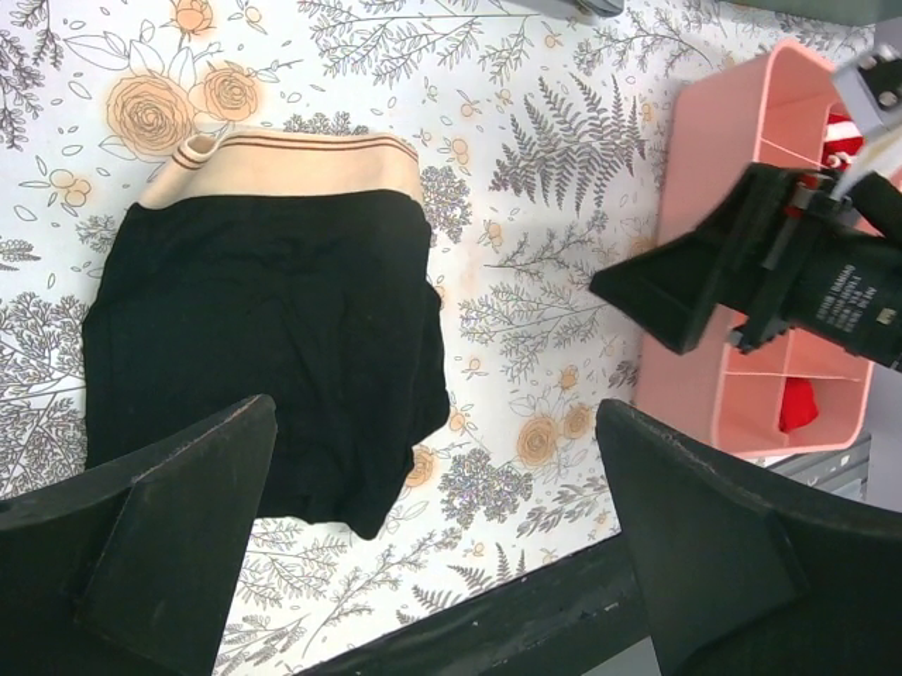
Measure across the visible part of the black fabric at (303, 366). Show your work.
Real size ≈ 19.7 cm
Endpoints: (87, 373), (442, 363)
Size in the image = √((442 − 87)² + (373 − 363)²) = 355 px
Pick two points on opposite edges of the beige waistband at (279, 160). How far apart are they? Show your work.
Real size ≈ 3.2 cm
Endpoints: (279, 132), (280, 194)
Size in the image = √((280 − 279)² + (194 − 132)²) = 62 px
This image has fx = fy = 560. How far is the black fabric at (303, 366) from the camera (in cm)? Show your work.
Distance = focal length × real size / size in the image = 560 × 19.7 / 355 = 31.1 cm
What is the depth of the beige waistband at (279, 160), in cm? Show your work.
Distance = focal length × real size / size in the image = 560 × 3.2 / 62 = 28.9 cm
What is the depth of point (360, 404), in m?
0.31
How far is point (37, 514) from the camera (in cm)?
6.9
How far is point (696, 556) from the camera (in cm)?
9.3
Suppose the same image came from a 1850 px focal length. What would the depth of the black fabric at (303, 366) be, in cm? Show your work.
Distance = focal length × real size / size in the image = 1850 × 19.7 / 355 = 102.7 cm
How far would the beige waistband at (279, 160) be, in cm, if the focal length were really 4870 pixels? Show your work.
Distance = focal length × real size / size in the image = 4870 × 3.2 / 62 = 251.4 cm
